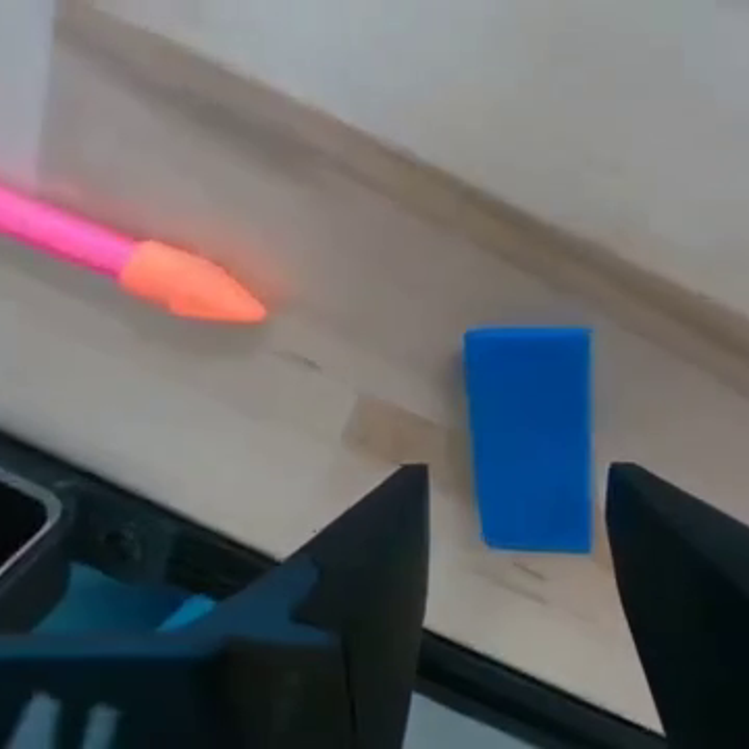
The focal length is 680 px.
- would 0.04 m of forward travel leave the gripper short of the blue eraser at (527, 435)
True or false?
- false
